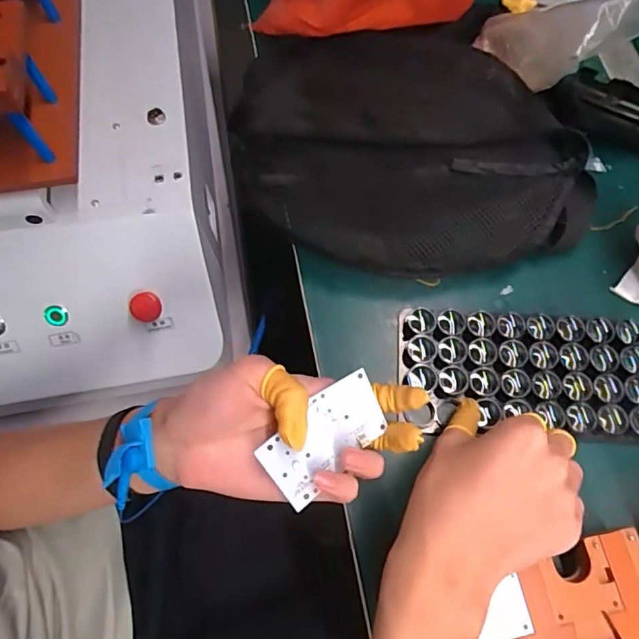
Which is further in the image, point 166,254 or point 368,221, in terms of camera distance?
point 166,254

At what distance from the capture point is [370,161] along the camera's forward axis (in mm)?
423

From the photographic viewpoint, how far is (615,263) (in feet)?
1.376

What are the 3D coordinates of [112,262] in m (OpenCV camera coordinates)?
(-0.196, -0.054, 0.470)

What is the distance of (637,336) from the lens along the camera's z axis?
0.376 metres

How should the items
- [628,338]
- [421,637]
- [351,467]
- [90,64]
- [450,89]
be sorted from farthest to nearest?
[90,64] > [450,89] > [628,338] > [351,467] > [421,637]

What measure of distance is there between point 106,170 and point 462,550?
44.6 cm

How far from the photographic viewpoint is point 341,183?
0.420 metres

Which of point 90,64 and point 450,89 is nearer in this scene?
point 450,89

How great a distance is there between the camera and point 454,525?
10.10 inches

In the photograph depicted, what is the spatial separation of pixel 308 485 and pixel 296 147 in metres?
0.290

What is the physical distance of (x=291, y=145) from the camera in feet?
1.416

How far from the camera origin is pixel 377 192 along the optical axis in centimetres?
41.4

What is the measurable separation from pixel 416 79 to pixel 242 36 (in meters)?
0.624

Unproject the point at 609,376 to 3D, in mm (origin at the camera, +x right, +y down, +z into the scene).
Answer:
(222, 44, 367)

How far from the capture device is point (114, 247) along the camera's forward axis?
1.524 ft

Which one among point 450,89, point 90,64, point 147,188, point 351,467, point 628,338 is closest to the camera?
point 351,467

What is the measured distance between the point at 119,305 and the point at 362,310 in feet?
0.797

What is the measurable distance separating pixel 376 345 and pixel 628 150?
0.309 m

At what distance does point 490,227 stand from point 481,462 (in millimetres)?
211

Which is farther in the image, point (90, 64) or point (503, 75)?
point (90, 64)

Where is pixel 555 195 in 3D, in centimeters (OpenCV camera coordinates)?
(19.8, -10.4, 40.5)

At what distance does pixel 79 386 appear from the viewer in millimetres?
520
